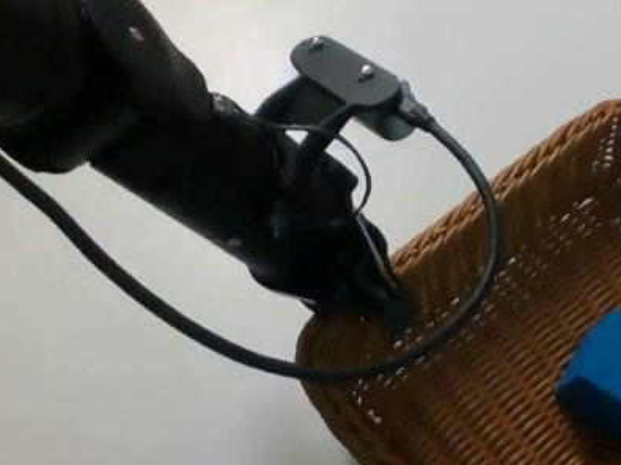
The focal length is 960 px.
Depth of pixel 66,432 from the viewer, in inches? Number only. 23.8
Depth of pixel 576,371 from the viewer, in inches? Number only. 21.6
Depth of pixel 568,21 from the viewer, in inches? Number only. 30.5
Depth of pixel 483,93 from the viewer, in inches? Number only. 29.0
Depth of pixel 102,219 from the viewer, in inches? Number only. 27.2
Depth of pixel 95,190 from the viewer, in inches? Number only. 27.7
